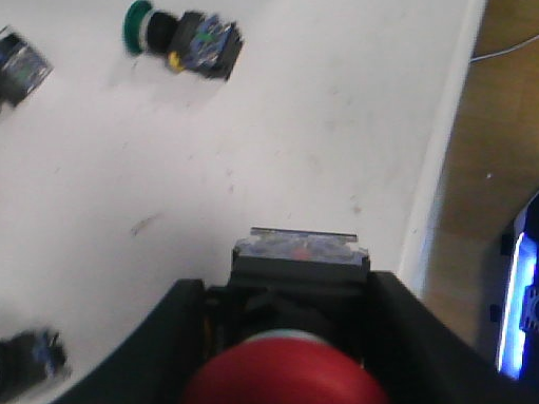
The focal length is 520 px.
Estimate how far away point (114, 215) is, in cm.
35.0
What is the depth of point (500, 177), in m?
1.056
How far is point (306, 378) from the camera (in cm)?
7.3
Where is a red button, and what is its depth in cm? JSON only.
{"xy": [284, 392], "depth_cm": 7.2}
